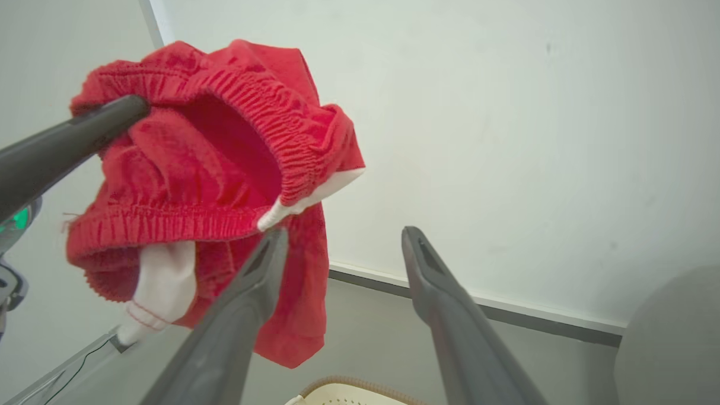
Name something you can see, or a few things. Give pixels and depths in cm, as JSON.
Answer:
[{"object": "red garment", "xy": [213, 158], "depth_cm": 14.4}]

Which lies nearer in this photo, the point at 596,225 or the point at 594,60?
the point at 594,60

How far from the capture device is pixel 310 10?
0.593 metres

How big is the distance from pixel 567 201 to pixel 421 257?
1.815 feet

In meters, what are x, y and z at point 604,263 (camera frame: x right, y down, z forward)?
(0.450, 0.113, 0.529)

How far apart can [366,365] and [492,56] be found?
668 millimetres

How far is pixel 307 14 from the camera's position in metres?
0.600

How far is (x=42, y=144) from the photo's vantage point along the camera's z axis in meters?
0.112

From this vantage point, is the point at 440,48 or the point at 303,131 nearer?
the point at 303,131

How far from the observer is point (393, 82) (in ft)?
1.889

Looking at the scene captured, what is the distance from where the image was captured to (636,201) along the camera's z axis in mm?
468

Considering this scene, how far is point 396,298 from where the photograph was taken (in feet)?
2.697

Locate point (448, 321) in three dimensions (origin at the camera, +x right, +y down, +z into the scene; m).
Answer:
(0.022, 0.029, 0.071)

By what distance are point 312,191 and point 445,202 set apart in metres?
0.535

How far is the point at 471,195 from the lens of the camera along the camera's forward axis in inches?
23.46

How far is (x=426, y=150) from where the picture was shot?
60.2 cm

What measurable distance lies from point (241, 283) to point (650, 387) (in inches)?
19.79

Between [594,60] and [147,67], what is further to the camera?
[594,60]
